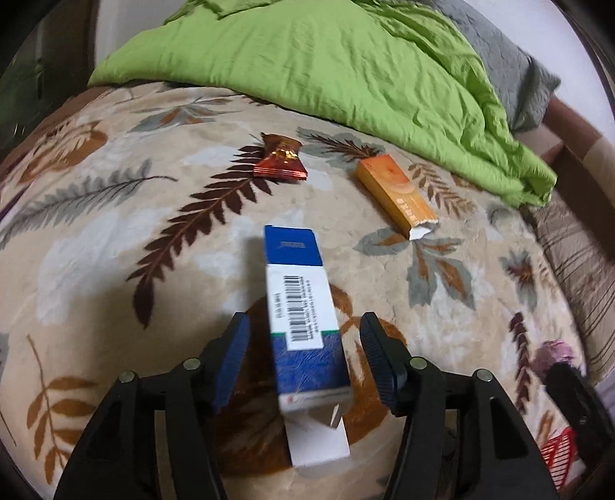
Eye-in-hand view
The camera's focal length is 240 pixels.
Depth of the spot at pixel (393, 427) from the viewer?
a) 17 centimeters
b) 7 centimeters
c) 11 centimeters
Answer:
c)
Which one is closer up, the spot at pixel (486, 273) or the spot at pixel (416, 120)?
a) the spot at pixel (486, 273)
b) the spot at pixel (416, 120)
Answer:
a)
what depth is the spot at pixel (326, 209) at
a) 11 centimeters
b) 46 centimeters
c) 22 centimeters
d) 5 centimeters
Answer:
c)
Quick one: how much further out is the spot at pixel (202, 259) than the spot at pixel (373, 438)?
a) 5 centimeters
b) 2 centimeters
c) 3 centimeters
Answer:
a)
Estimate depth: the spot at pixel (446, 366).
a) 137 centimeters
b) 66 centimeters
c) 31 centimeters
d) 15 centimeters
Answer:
d)
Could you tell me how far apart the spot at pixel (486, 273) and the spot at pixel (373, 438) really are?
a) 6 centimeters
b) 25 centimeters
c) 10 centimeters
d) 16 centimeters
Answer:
b)
